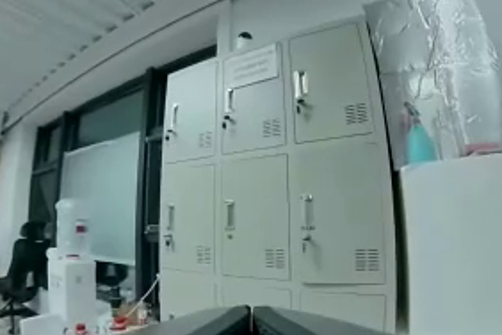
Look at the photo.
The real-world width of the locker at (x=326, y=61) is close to 264 mm.
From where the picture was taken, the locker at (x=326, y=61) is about 901 mm away.
